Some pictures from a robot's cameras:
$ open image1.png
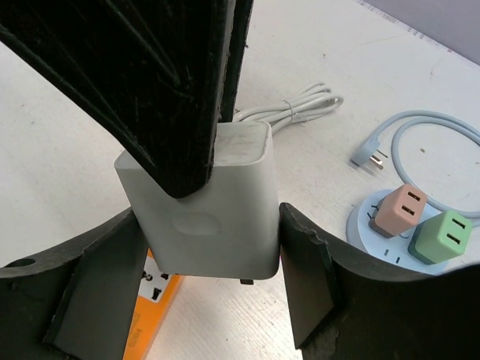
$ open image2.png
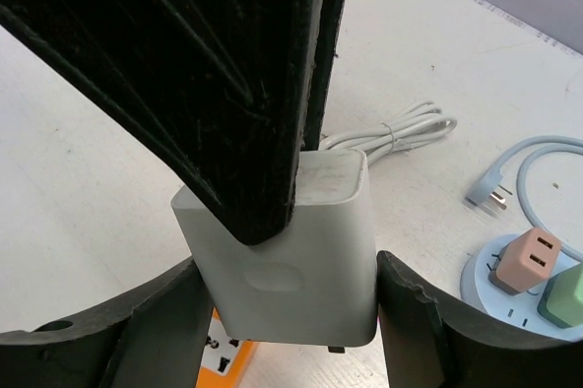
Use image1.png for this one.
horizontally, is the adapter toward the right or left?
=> right
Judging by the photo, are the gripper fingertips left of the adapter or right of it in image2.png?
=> left
